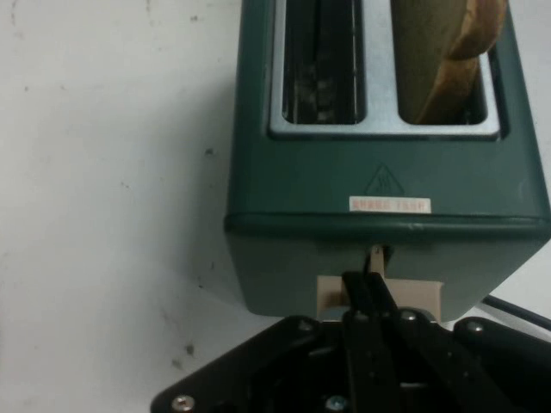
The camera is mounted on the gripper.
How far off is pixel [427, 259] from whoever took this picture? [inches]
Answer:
About 8.6 inches
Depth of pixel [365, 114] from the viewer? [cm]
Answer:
About 21.7 centimeters
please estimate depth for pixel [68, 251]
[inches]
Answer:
About 14.6 inches
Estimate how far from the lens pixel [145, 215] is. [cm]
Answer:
About 38.1 centimeters
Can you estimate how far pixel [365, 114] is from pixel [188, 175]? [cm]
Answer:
About 20.5 centimeters
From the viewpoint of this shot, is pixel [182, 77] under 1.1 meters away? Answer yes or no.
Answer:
Yes
